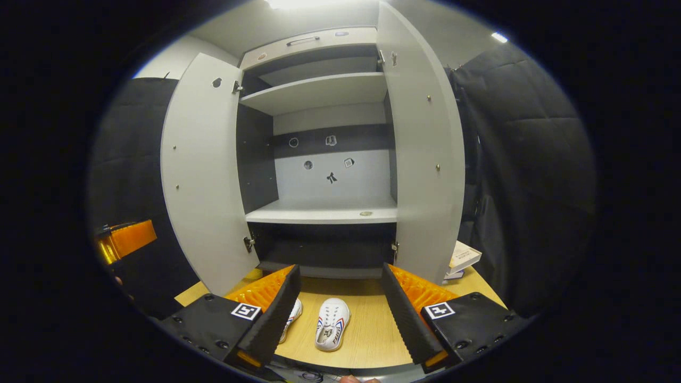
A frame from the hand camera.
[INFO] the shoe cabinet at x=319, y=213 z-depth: 19.1 in
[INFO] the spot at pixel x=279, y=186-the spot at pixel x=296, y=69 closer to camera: the spot at pixel x=296, y=69
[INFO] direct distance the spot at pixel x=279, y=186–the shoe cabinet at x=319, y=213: 13.3 in
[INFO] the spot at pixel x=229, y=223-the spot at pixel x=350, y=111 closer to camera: the spot at pixel x=229, y=223
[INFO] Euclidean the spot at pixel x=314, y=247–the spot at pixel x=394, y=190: 14.8 in
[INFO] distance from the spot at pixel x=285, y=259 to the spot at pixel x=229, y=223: 9.4 in
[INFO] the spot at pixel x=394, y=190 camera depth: 22.4 in
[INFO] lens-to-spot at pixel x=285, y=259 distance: 20.4 in
